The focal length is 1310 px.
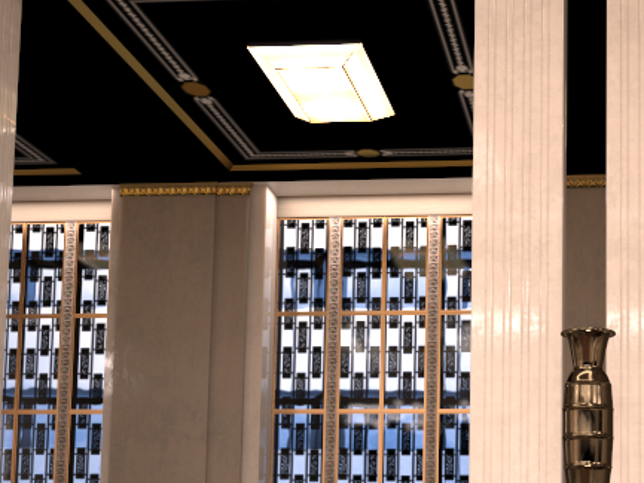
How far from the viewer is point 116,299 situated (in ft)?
59.0

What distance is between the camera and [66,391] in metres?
18.5

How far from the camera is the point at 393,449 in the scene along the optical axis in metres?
17.3

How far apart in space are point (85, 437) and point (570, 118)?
26.3 feet

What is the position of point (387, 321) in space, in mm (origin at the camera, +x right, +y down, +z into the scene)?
(876, 1076, 17758)

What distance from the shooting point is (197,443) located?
17223 mm

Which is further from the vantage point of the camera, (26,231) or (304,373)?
(26,231)

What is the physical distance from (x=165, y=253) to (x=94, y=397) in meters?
2.28

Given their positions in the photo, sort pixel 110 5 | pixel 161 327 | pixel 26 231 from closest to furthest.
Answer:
pixel 110 5
pixel 161 327
pixel 26 231

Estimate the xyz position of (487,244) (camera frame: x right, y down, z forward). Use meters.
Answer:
(1.27, 0.02, 10.14)

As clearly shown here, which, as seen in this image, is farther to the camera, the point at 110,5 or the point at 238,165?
the point at 238,165

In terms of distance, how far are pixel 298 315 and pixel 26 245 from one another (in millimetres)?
4041

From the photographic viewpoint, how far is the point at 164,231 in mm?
18053

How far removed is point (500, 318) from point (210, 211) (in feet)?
28.0

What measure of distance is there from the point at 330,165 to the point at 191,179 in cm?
188

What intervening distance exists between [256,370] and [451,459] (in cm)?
282

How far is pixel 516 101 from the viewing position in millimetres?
10373

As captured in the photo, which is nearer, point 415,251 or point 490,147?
point 490,147

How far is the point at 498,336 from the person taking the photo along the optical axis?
9.93m

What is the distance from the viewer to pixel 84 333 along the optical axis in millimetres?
18656

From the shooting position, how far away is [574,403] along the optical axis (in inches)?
327

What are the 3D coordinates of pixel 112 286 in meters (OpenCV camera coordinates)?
(-2.78, 0.63, 18.11)

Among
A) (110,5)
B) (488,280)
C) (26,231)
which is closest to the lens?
(488,280)
